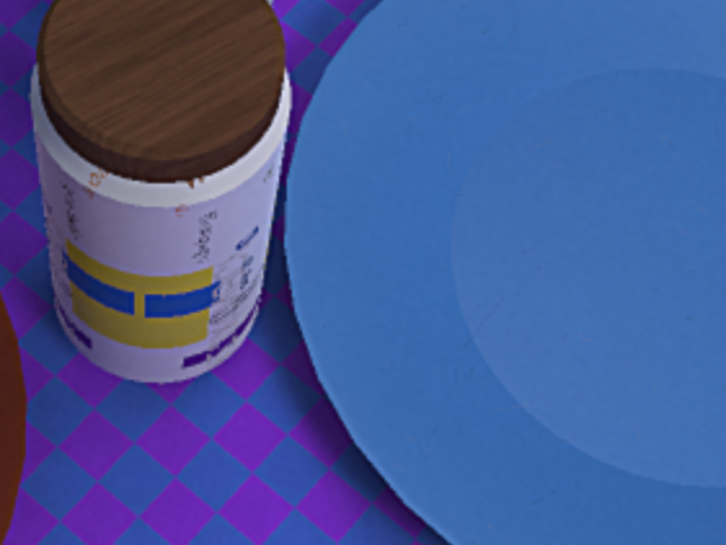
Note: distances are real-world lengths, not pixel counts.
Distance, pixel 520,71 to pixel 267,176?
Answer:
about 17.0 cm
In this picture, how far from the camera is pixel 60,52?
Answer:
about 36.2 cm
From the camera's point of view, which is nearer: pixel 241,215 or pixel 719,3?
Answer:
pixel 241,215
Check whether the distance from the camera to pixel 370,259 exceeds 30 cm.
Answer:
yes
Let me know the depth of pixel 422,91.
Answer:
about 52.0 cm
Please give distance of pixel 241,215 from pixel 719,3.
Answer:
about 23.2 cm
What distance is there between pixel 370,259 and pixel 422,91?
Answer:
about 6.5 cm
